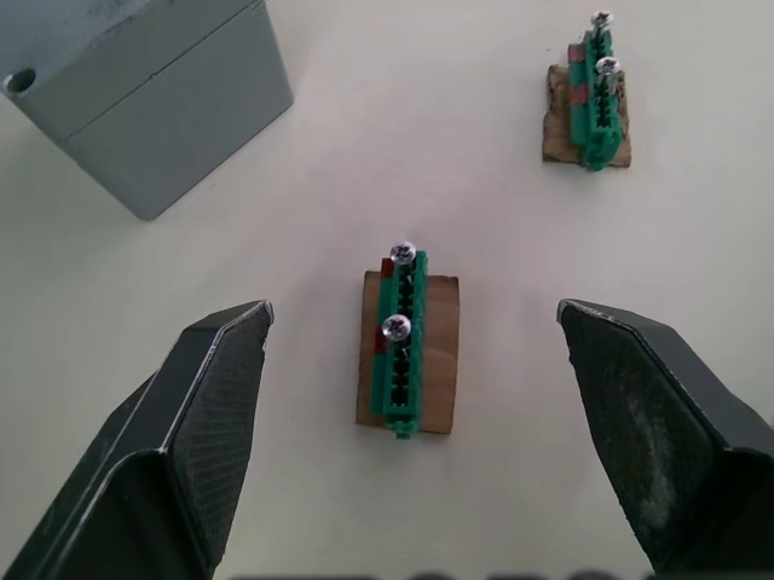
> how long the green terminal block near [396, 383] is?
About 4.8 cm
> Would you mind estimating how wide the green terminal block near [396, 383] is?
About 1.2 cm
